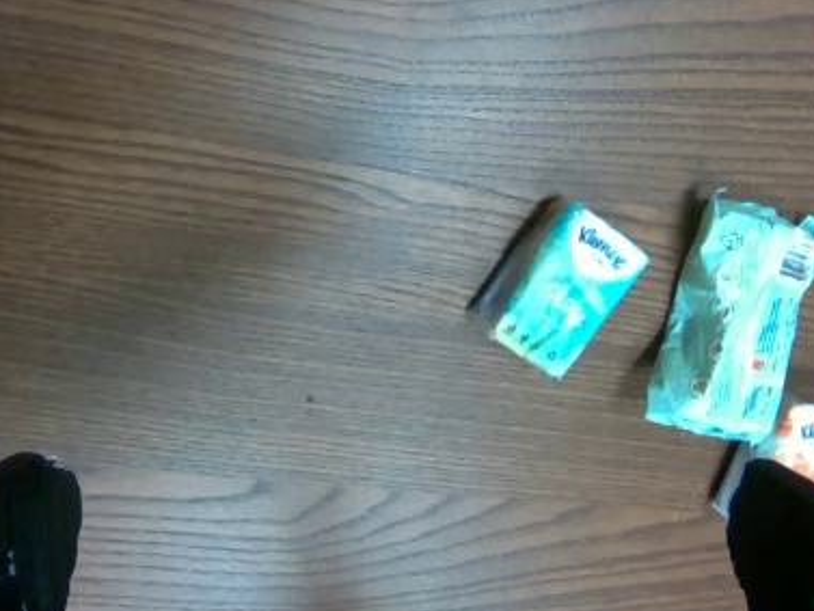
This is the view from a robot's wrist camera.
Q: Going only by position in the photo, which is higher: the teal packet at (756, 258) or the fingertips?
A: the teal packet at (756, 258)
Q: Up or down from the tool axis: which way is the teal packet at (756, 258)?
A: down
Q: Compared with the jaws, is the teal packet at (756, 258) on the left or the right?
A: right
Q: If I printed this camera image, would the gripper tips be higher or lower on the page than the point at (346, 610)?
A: higher
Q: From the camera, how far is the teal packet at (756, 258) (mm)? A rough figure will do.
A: 343
